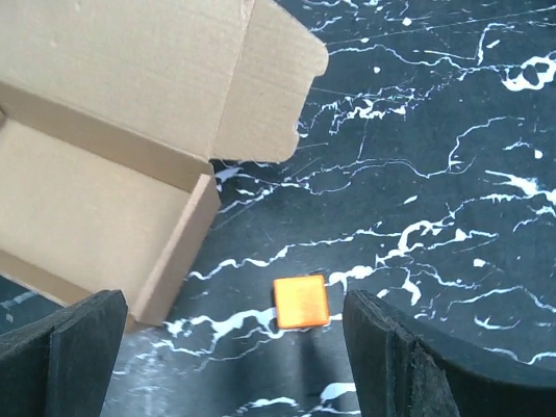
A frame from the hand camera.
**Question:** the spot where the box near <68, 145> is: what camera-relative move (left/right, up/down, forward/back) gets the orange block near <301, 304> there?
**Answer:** 16.1 centimeters left; 10.7 centimeters up; 6.0 centimeters forward

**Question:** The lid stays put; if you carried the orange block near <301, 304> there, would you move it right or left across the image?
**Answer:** left

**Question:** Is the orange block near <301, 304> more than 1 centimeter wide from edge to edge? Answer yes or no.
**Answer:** yes

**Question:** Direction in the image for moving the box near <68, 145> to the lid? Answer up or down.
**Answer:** up

